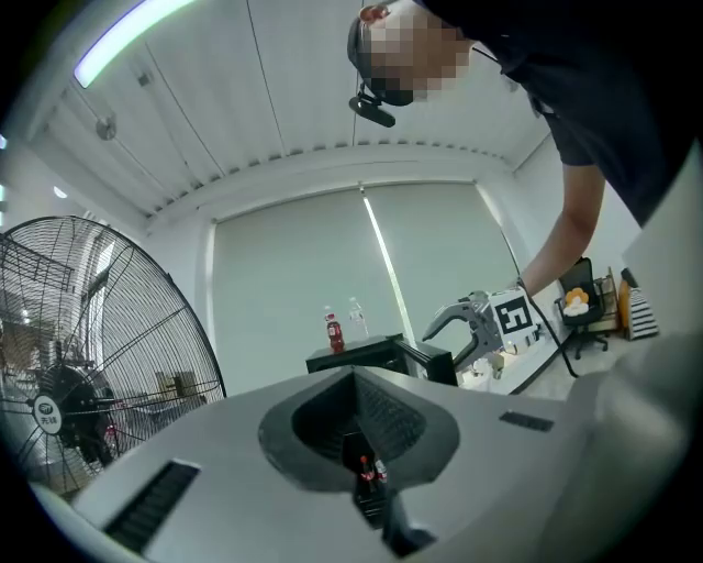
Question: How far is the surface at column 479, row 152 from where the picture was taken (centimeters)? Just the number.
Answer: 169

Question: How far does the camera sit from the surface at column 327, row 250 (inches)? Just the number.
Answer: 60

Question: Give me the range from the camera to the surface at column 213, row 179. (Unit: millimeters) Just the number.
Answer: 1397

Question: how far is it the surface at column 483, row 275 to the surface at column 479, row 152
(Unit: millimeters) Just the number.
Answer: 1956

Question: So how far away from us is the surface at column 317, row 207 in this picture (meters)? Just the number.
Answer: 1.66

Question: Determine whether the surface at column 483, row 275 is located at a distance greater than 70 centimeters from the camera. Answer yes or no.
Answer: yes

